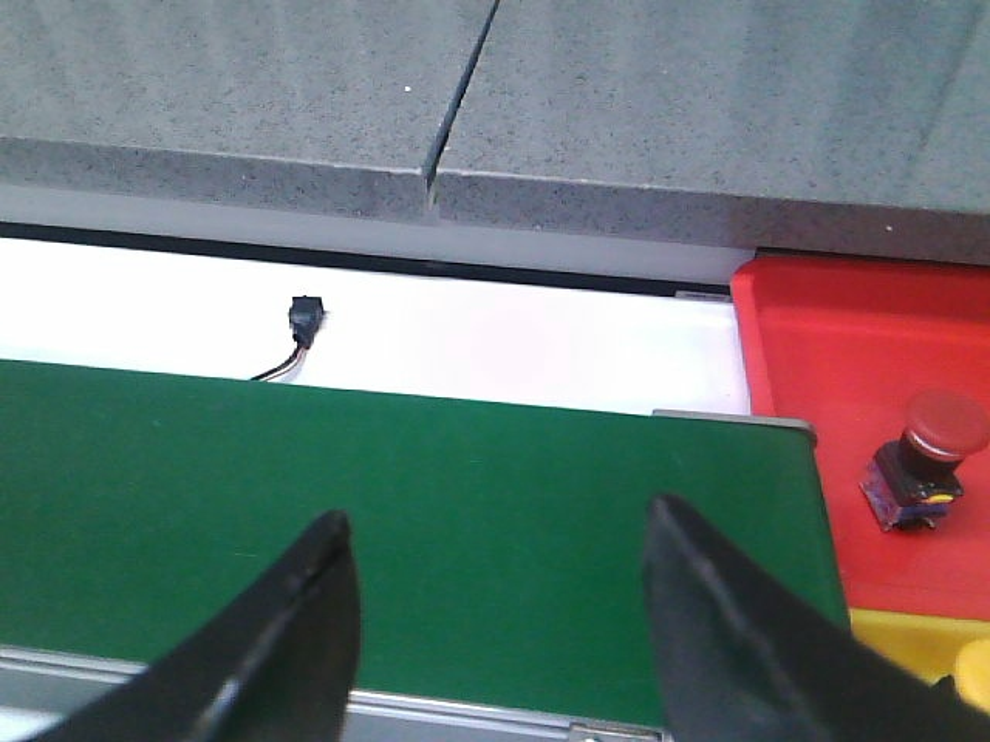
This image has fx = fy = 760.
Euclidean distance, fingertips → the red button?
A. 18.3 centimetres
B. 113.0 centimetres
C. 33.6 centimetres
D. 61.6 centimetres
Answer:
C.
